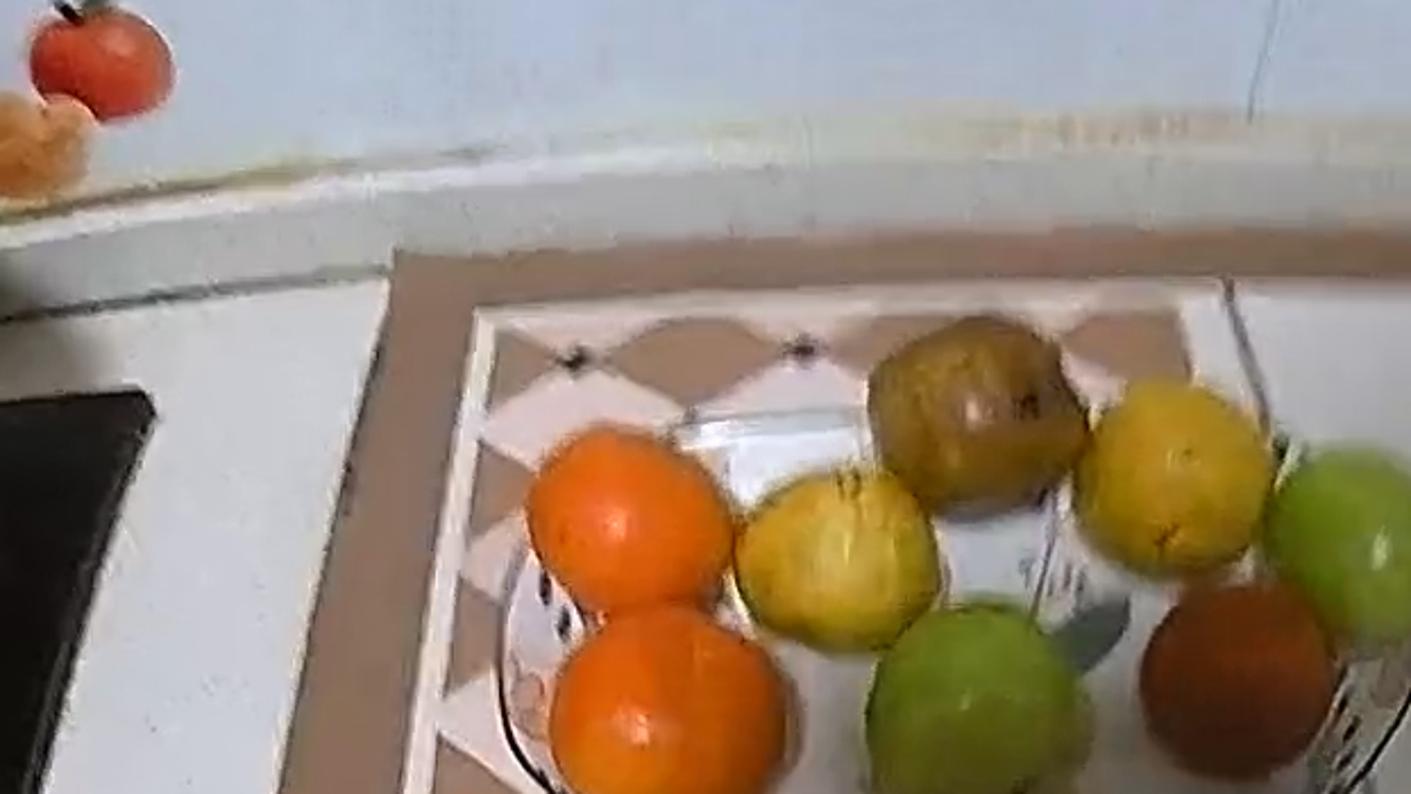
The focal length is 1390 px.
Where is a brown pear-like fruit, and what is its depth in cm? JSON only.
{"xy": [978, 414], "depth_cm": 37.9}
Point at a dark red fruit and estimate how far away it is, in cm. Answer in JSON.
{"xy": [1239, 674], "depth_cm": 34.6}
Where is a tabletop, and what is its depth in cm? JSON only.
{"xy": [252, 452], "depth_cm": 49.0}
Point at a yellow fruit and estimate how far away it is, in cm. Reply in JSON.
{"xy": [842, 554], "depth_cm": 37.7}
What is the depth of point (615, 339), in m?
0.508
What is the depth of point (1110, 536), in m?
0.394
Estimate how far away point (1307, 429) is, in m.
0.462
